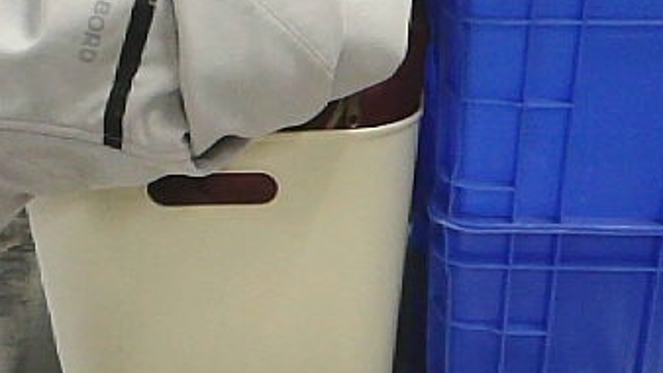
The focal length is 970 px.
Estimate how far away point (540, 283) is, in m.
0.62
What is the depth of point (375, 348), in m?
0.64
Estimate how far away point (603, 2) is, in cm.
54.6
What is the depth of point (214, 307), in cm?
61.3
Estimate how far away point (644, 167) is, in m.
0.59
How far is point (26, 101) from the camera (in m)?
0.46
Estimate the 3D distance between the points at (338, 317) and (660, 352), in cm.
21.9
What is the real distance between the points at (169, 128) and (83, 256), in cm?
16.2
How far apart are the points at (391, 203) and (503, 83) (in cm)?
10.0
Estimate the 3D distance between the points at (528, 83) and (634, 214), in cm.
11.1
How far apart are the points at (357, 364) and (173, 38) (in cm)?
27.5
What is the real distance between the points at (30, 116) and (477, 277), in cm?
29.9
